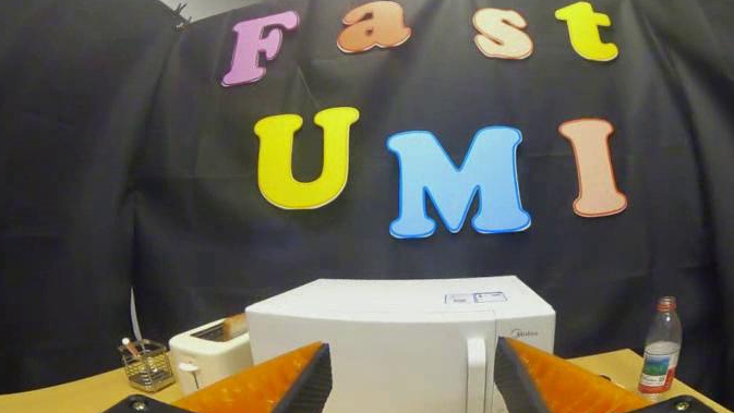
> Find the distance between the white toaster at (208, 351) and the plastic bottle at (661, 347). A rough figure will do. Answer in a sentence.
The plastic bottle at (661, 347) lies at a distance from the white toaster at (208, 351) of about 67 cm.
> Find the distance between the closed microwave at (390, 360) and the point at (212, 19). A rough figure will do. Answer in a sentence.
The point at (212, 19) lies at a distance from the closed microwave at (390, 360) of about 147 cm.
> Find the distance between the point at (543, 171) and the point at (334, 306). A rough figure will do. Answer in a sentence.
The point at (334, 306) lies at a distance from the point at (543, 171) of about 64 cm.
